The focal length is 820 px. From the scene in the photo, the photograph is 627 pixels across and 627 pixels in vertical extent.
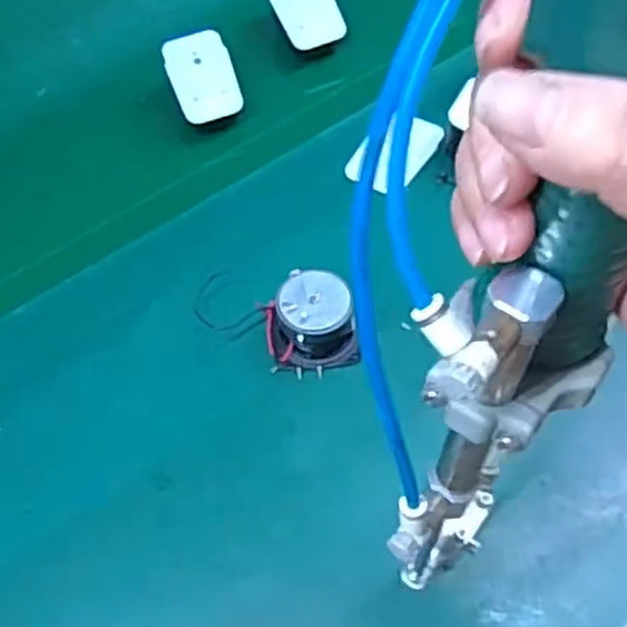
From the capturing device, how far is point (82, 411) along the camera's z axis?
47.4 centimetres

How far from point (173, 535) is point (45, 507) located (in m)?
0.073

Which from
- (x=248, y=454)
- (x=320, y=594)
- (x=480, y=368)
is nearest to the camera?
(x=480, y=368)

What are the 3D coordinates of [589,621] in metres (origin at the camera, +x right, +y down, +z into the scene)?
(0.131, 0.148, 0.411)

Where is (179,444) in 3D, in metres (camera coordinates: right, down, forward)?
(-0.077, 0.074, 0.464)

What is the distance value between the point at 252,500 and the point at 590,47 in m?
0.336

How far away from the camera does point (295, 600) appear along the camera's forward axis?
416 millimetres

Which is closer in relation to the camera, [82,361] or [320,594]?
[320,594]

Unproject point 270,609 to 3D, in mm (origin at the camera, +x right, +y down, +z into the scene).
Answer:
(-23, 148, 416)

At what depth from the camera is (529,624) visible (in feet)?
1.353

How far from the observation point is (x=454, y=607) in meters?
0.417

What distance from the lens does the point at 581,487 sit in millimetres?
452

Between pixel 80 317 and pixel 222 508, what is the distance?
0.153 meters

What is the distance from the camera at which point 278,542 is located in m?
0.432

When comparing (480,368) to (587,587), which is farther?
(587,587)

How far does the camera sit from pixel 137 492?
0.449 metres

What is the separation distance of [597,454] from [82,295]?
0.316 meters

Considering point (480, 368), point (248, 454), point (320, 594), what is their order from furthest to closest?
point (248, 454)
point (320, 594)
point (480, 368)

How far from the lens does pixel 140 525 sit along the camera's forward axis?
0.440m

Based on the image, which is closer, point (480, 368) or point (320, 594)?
point (480, 368)

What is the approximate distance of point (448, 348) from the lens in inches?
7.29

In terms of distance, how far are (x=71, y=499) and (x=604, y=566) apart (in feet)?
0.913

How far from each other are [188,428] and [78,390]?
72mm
